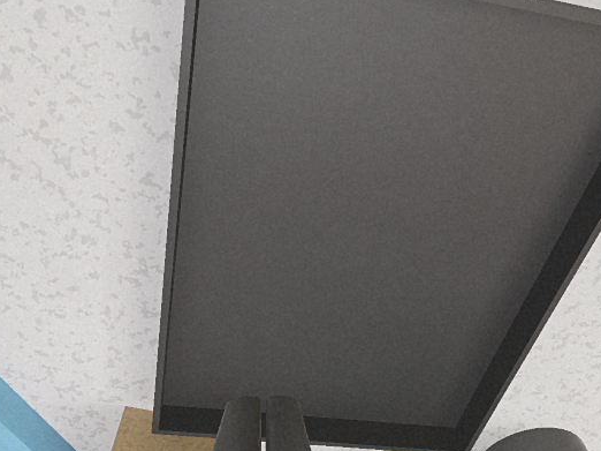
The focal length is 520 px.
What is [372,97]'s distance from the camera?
123mm

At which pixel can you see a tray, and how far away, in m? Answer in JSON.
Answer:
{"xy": [382, 192], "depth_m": 0.136}

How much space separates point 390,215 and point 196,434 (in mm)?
94

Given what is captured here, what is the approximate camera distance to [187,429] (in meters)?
0.166

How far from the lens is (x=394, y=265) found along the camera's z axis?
14.9 cm

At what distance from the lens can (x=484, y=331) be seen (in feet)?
0.542

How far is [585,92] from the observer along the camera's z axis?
12.6cm

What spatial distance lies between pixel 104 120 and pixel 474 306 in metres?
0.117

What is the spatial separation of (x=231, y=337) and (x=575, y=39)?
118 mm

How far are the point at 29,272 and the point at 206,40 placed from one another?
0.272 ft

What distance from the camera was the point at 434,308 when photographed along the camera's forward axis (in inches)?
6.24

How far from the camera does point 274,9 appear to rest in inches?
4.37

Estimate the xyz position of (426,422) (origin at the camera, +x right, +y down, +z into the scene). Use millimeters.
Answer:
(45, 70, 187)

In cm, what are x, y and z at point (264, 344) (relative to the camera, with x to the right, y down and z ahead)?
(-1.1, 3.7, 16.1)

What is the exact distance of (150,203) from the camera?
13.6cm
